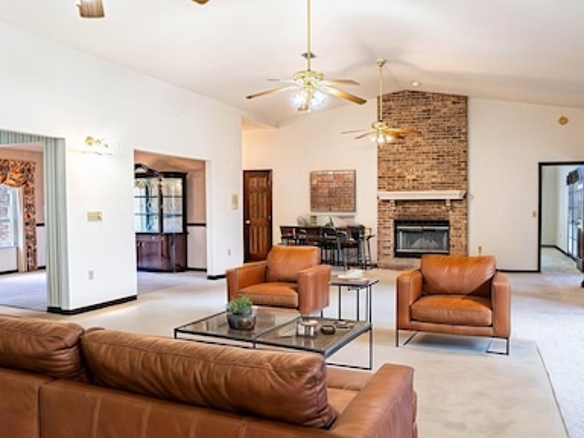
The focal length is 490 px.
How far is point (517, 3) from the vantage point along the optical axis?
4.05m

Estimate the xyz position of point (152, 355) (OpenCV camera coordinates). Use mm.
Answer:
(-465, 464, 1745)

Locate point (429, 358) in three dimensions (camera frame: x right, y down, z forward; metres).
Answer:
(1.15, 1.16, 3.97)

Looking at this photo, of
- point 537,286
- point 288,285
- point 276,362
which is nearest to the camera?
point 276,362

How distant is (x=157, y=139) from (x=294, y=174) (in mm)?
3984

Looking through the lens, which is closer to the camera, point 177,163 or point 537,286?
point 537,286

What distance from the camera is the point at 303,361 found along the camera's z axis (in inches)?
59.0

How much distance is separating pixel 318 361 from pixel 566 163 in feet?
27.9

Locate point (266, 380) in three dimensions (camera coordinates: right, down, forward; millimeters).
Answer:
(-70, 489, 1502)

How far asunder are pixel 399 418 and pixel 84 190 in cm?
542

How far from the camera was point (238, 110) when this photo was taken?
915cm

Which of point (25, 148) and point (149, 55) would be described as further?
point (25, 148)

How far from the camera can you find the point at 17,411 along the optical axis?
1.94 meters

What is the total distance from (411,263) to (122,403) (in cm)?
833

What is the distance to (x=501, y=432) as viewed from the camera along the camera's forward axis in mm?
2650

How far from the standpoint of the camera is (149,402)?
1.70m

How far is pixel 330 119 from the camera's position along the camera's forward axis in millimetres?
10254

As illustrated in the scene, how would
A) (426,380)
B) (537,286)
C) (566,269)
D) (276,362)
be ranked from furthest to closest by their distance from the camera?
(566,269) → (537,286) → (426,380) → (276,362)

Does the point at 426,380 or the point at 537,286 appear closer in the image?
the point at 426,380

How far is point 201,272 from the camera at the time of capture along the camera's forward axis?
9.71 m

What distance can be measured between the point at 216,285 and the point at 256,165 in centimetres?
381

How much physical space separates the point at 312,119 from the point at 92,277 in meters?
5.75

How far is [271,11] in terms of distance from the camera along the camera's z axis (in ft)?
17.5
